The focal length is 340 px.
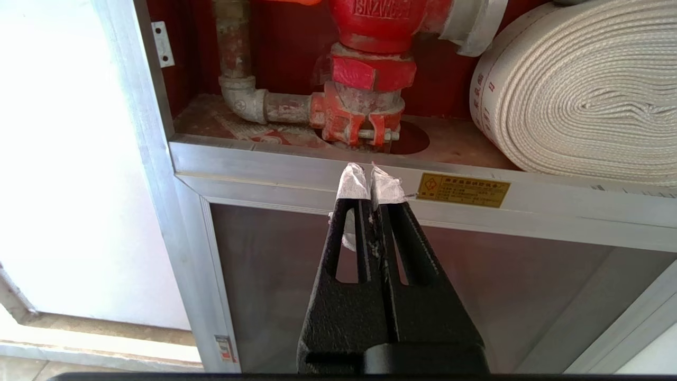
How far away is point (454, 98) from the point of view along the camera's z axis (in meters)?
0.445

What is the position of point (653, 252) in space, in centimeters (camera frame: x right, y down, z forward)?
(35.1, 6.6, 37.8)

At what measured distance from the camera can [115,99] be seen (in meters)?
0.552

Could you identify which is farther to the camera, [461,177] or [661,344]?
[661,344]

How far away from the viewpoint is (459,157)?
0.381m

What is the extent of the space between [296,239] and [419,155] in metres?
0.171

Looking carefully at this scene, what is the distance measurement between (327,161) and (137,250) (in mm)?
640

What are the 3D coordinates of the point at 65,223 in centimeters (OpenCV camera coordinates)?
(-59.2, 6.4, 74.2)

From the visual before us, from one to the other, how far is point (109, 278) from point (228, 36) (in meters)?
0.778

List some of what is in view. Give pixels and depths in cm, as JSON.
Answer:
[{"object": "valve", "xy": [371, 79], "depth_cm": 33.0}, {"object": "small yellow plate", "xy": [463, 189], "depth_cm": 34.7}]

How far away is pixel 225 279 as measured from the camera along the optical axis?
46.7 centimetres

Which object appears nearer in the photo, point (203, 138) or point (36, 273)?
point (203, 138)

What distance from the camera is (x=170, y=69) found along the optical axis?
0.336 m

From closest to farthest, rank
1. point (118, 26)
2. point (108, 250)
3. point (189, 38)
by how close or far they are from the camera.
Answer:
1. point (118, 26)
2. point (189, 38)
3. point (108, 250)

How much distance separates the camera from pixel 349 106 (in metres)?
0.358

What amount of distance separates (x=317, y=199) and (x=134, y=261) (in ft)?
2.131

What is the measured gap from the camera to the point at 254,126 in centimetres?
40.4

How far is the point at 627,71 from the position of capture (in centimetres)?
30.7
